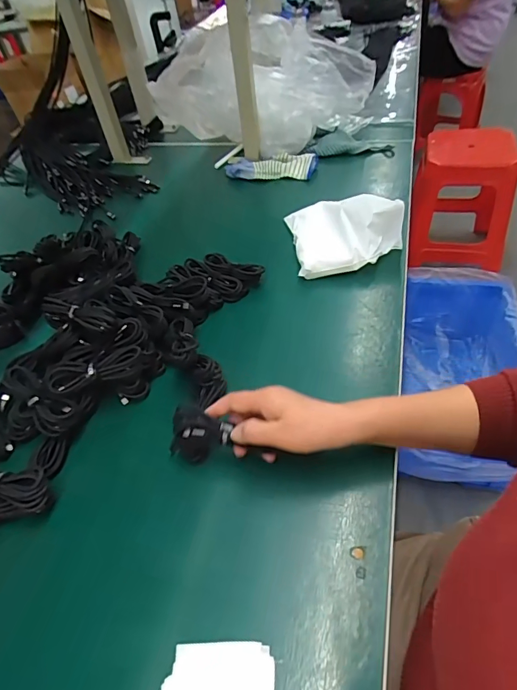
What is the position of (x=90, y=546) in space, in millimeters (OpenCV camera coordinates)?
(-180, 216, 445)

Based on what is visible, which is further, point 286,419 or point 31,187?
point 31,187

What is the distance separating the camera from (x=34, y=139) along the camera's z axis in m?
1.092

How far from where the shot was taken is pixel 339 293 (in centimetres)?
66.2

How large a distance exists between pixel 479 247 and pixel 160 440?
1.683 m

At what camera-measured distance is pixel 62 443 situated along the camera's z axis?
1.552 ft

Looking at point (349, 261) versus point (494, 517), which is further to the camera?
point (349, 261)

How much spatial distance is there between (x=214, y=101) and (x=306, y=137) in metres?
0.214

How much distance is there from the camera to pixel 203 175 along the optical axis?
95.8 cm

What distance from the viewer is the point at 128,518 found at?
460mm

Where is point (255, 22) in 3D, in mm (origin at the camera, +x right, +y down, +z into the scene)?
(-5, -611, 802)

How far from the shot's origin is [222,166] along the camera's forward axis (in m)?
0.937

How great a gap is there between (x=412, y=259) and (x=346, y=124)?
80.4 cm

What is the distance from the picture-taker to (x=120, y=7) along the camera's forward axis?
924 millimetres

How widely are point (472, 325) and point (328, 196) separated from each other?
2.906 ft

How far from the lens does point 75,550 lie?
0.442 metres

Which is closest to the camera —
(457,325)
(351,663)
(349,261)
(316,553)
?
(351,663)

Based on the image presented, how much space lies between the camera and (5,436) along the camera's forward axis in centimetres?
49.3

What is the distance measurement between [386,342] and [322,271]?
156 mm

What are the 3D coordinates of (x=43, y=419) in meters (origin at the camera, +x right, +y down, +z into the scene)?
(-0.239, 0.083, 0.465)

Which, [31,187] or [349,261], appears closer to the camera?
[349,261]

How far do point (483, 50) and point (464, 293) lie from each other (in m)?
1.204

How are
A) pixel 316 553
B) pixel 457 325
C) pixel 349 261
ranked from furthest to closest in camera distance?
pixel 457 325
pixel 349 261
pixel 316 553
